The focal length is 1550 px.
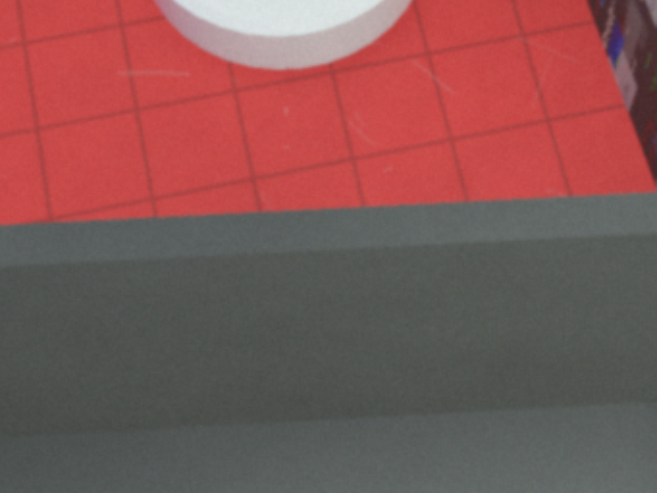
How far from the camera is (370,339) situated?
492mm

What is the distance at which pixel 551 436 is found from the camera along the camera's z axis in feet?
1.868

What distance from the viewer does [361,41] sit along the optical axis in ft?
2.058

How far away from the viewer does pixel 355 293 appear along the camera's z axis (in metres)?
0.452

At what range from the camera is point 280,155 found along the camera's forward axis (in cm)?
61.9

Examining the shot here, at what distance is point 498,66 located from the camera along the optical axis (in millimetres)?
632

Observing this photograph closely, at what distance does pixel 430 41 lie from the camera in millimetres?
637
